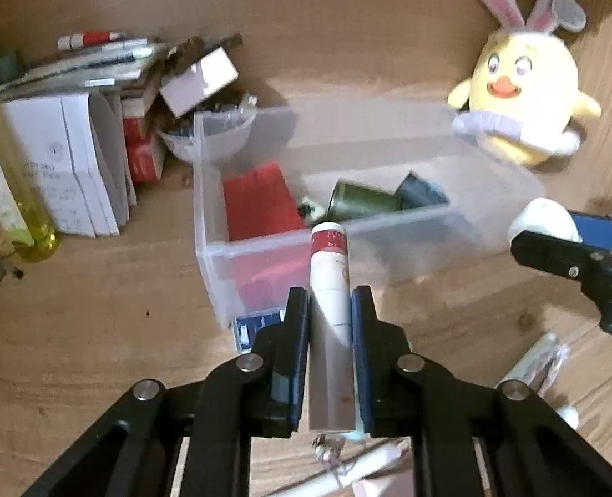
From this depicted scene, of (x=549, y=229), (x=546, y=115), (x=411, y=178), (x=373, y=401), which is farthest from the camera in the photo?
(x=546, y=115)

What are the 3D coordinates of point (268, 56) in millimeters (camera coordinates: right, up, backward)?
(-46, 216, -343)

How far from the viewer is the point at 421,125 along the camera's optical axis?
0.332 meters

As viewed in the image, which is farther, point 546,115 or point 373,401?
point 546,115

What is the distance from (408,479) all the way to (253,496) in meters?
0.083

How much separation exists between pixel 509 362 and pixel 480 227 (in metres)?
0.103

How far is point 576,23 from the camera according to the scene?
0.255m

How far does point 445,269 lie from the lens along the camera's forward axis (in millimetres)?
261

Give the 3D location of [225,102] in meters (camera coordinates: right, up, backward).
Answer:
(-0.085, 0.148, -0.322)

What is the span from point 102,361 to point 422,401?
214 millimetres

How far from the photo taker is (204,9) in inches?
11.21

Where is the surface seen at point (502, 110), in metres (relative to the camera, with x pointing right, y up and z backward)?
(0.225, 0.155, -0.321)

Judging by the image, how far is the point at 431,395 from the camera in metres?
0.065

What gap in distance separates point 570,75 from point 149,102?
45.5 centimetres

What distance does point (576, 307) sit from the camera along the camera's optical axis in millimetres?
228

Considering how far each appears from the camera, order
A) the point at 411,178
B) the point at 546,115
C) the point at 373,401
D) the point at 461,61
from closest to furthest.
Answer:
the point at 373,401 → the point at 411,178 → the point at 546,115 → the point at 461,61

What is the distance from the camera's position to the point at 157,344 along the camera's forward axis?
21.0 centimetres

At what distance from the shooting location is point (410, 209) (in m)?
0.264

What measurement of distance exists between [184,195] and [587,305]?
1.296 ft

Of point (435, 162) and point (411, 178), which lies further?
point (435, 162)

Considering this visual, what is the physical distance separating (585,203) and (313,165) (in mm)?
356

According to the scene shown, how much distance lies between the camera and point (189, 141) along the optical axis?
28.9cm

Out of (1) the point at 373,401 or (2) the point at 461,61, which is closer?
(1) the point at 373,401
